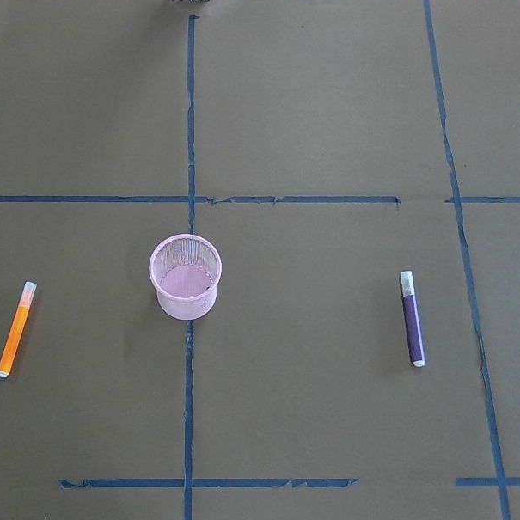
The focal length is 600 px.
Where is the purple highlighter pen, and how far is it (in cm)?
(413, 327), 82.4 cm
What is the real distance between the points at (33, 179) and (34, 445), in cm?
38.8
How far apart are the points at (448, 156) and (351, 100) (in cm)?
17.4
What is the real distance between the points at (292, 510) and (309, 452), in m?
0.074
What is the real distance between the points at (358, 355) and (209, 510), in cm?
28.4
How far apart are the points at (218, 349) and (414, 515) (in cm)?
31.9
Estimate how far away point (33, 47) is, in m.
0.992
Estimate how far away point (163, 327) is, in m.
0.827
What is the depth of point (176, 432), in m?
0.780
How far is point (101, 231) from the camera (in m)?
0.883
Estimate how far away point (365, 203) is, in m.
0.896
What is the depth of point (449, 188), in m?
0.905
